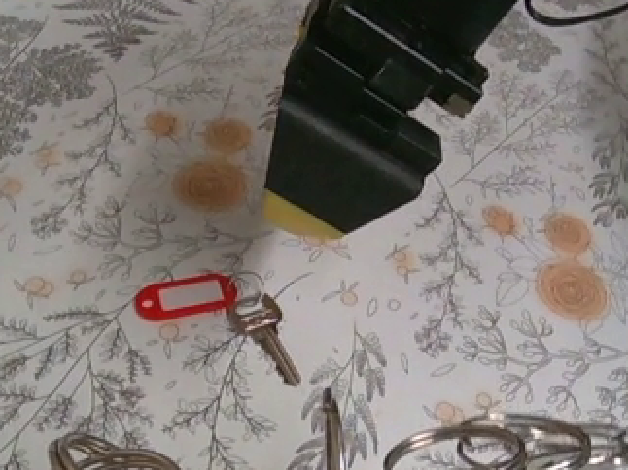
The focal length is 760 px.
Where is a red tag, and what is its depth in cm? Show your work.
Pixel: (201, 294)
Endpoints: (134, 306), (236, 288)
Apparent size = √((236 - 134)² + (306 - 288)²) = 104 px
True size ≈ 4.9 cm
Depth = focal length × true size / apparent size = 760 × 4.9 / 104 = 35.8 cm
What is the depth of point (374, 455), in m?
0.329
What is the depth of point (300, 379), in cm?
34.6
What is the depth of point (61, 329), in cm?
34.9
